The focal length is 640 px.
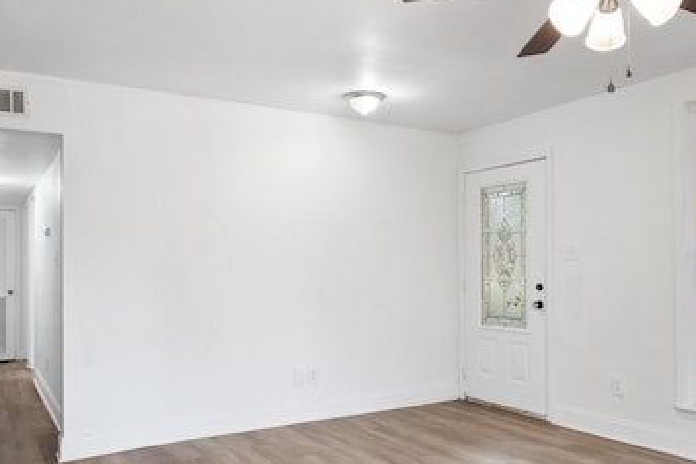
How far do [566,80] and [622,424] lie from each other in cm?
240

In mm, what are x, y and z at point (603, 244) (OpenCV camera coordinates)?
(1854, 99, 4644)

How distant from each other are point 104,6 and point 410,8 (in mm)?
1454

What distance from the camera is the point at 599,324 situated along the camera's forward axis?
15.2 feet

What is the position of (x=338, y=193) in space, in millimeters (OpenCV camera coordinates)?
(-83, -306, 5298)

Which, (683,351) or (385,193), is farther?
(385,193)

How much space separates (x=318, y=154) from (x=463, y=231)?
1.60 metres

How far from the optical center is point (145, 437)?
4304 mm

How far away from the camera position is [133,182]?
4389 mm

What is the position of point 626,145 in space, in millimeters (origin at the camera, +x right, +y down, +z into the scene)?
(1952, -600, 4518)

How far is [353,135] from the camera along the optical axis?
5.39m

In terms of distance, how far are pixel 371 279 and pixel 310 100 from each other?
1.60 metres

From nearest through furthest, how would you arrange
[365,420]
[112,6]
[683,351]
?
[112,6]
[683,351]
[365,420]

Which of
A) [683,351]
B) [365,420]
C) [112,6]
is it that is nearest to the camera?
[112,6]

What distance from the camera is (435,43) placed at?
142 inches

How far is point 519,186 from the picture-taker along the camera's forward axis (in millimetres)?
5411

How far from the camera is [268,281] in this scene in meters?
4.91

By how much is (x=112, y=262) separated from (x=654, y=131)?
148 inches

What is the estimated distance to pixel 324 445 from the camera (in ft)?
14.1

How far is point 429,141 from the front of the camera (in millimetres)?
5811

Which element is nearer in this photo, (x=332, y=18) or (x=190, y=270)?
(x=332, y=18)

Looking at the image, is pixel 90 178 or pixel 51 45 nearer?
pixel 51 45

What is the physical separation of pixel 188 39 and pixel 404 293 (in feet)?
9.70
